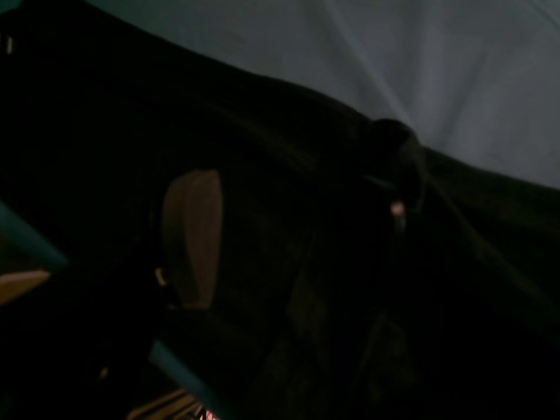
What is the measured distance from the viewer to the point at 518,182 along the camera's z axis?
209mm

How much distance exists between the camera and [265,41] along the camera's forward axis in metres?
0.306

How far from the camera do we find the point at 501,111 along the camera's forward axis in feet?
0.762

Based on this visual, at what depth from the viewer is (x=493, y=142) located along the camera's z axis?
22.6 cm

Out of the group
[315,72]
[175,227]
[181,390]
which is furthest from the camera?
[315,72]

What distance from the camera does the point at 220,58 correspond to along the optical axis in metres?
0.311

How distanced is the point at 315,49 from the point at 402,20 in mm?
78

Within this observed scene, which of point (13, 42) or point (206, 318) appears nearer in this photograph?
point (206, 318)

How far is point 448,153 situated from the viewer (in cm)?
22.9

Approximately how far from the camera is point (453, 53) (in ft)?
0.839

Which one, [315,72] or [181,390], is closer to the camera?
[181,390]

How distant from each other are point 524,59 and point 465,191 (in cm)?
12.7

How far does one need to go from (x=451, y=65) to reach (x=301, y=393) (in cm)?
26.3

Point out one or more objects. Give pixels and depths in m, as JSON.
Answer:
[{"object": "dark fabric", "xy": [258, 145], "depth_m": 0.253}]

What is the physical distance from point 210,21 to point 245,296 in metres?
0.281

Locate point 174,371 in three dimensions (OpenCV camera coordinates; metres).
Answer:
(-0.069, 0.105, 0.207)

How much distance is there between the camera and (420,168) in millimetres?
211

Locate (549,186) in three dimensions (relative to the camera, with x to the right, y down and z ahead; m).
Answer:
(0.179, -0.015, 0.209)
